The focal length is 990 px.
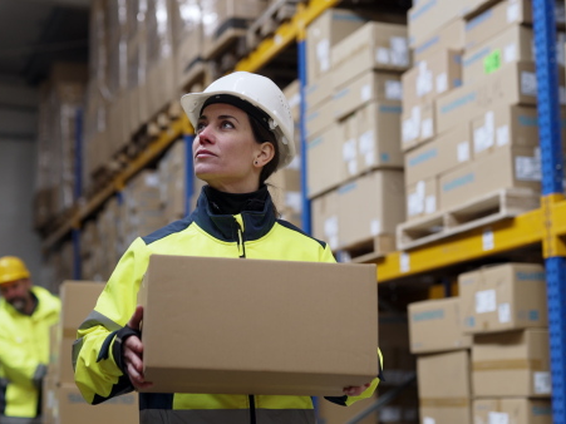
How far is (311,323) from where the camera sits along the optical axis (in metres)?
2.24

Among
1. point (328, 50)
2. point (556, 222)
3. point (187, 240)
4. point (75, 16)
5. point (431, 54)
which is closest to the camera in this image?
point (187, 240)

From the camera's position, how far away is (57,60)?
46.7 feet

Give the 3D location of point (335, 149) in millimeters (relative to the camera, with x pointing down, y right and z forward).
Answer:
(-379, 321, 6026)

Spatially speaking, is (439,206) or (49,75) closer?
(439,206)

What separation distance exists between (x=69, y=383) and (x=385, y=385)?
2301mm

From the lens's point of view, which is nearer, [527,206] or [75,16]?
[527,206]

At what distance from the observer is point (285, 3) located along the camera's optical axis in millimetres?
6741

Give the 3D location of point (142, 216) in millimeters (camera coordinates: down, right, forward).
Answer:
(43, -1366, 9554)

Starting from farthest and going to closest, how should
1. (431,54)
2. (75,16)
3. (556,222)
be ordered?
1. (75,16)
2. (431,54)
3. (556,222)

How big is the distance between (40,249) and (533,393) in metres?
11.4

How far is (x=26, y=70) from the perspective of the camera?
1485 centimetres

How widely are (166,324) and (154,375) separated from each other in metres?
0.12

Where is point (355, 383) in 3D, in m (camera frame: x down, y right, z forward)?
(0.40, 0.17, 2.30)

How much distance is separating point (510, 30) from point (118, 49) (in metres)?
6.38

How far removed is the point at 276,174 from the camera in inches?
266

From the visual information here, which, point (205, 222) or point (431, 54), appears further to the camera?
point (431, 54)

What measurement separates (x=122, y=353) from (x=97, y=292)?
8.83 ft

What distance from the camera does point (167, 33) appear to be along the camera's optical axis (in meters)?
8.75

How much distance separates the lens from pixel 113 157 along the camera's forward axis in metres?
10.6

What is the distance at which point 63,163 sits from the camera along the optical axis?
12.8m

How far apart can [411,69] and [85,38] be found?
9.14 m

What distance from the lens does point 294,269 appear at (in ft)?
7.39
